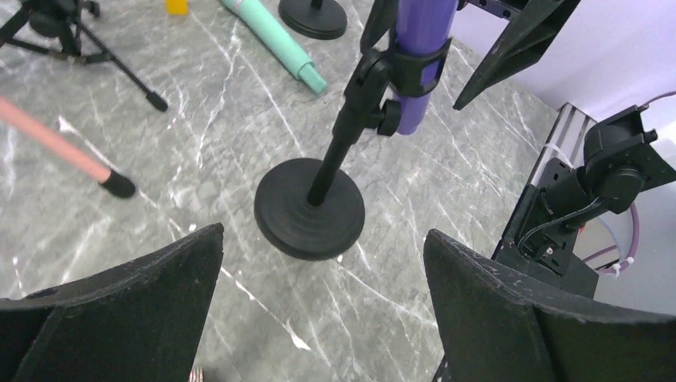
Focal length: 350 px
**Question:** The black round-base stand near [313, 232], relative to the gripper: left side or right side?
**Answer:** Left, that's it.

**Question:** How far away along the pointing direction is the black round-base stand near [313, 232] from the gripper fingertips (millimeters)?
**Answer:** Approx. 100 mm.

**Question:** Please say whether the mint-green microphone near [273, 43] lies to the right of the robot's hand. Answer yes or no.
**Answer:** no

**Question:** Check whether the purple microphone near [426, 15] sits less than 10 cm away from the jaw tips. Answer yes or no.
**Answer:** no

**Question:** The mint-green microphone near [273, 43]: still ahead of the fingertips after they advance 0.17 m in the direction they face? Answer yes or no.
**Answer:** yes

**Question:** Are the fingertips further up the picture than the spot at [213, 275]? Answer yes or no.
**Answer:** Yes.

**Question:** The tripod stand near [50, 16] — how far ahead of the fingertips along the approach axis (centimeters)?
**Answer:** Looks like 22.9 cm.

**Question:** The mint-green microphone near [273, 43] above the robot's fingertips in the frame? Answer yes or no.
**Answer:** Yes.

